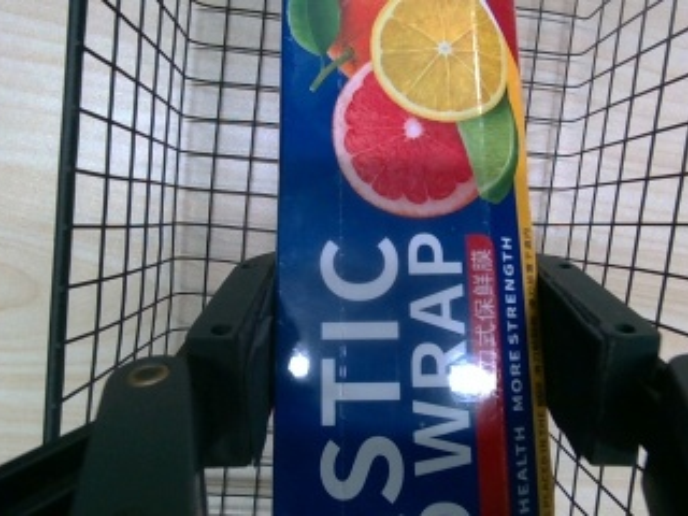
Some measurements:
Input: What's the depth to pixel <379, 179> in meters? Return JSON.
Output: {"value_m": 0.080}
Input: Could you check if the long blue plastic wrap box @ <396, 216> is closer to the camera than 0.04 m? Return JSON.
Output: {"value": false}
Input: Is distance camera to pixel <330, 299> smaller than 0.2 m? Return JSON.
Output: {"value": true}
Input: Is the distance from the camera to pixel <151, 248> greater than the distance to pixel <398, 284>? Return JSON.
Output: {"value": true}
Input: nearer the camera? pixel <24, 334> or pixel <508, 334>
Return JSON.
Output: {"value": "pixel <508, 334>"}
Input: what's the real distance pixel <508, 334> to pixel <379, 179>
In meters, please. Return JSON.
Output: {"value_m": 0.034}
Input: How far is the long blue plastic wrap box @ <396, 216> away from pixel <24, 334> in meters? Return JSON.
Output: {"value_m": 0.164}
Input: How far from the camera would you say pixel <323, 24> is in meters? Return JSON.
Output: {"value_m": 0.083}
